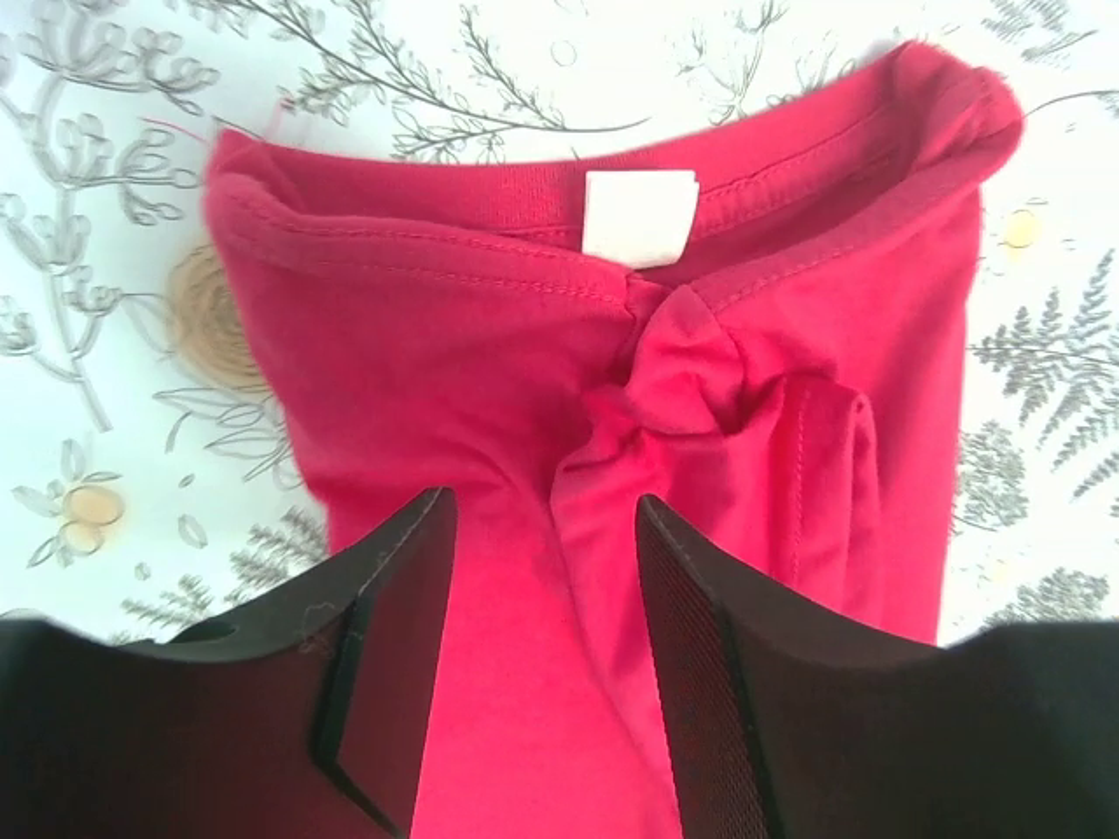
To grasp the white label at (639, 214), the gripper must open about 1.1 inches.
Measured point to point, the white label at (639, 214) and the fabric at (763, 383) are 2.2 inches apart.
